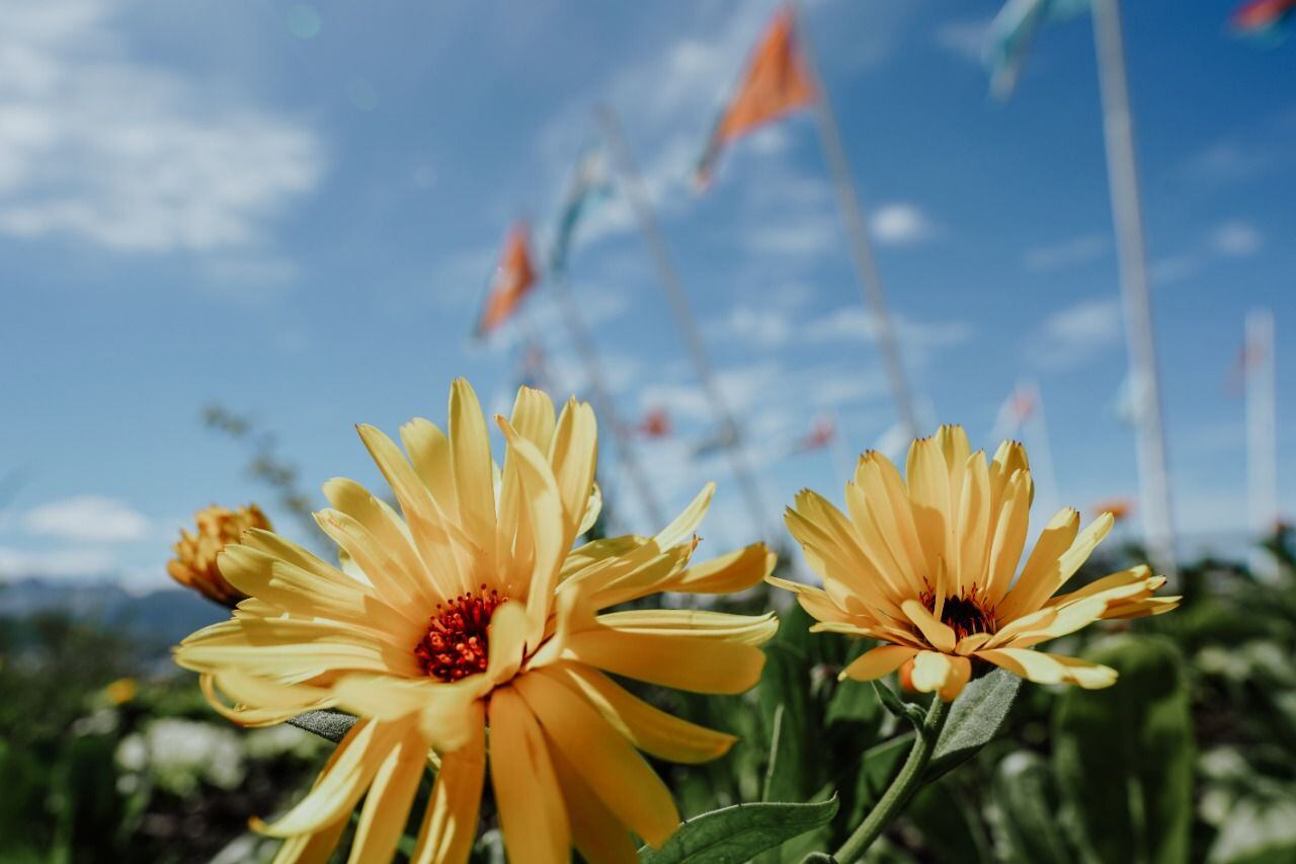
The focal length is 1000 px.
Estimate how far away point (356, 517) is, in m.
0.149
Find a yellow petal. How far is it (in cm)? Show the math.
Position in the image: (542, 527)
Edge pixels: (503, 418), (540, 641)
Size in the image = √((540 - 503)² + (641 - 418)²) = 226 px
Actual size ≈ 2.9 cm
Depth = focal length × actual size / size in the image = 1000 × 2.9 / 226 = 12.8 cm
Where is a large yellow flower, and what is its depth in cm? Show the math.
Position in the image: (956, 569)
Edge pixels: (788, 527), (1169, 609)
Size in the image = √((1169 - 788)² + (609 - 527)²) = 390 px
Actual size ≈ 5.9 cm
Depth = focal length × actual size / size in the image = 1000 × 5.9 / 390 = 15.1 cm
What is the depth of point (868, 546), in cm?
15.3
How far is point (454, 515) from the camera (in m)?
0.155
